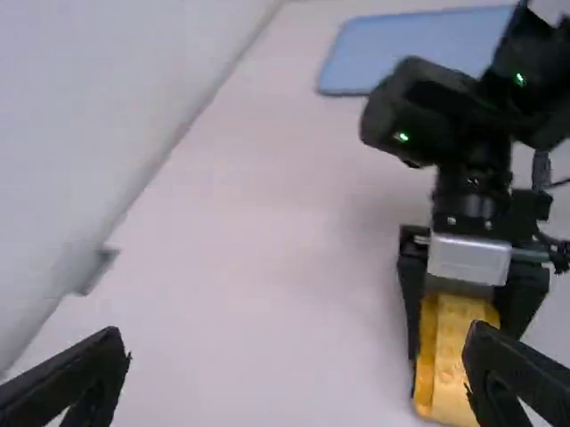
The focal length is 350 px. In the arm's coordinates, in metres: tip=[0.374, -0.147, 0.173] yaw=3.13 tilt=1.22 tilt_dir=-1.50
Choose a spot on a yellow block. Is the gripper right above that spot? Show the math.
Yellow block: pixel (448, 315)
Spot straight below the gripper: below the image
Gap right in the image ≈ 0.076 m
Gap up in the image ≈ 0.083 m
Image right, in the arm's axes = (cos(yaw), sin(yaw)) = (cos(3.13), sin(3.13)) = (-1.000, 0.012)
Image up, in the arm's axes = (-sin(yaw), cos(yaw)) = (-0.012, -1.000)
Move = gap right × image right + gap up × image up = 0.076 × (-1.000, 0.012) + 0.083 × (-0.012, -1.000) = (-0.077, -0.082) m
Goal = tip + move = (0.374, -0.147) + (-0.077, -0.082) = (0.297, -0.229) m
Distance to move = √((-0.077)² + (-0.082)²) = 0.112 m
Lined up (within 0.02 m)? 0.112 ≥ 0.02, so no
